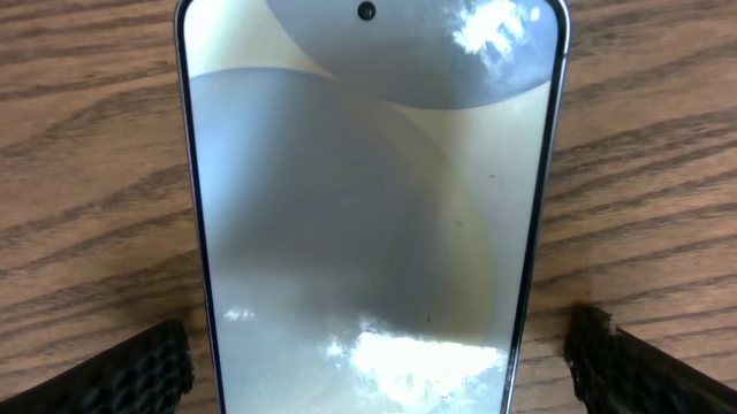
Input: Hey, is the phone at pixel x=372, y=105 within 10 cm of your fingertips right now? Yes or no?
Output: yes
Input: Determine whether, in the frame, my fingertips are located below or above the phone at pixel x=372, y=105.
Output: below
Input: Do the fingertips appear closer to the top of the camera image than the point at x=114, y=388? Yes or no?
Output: yes
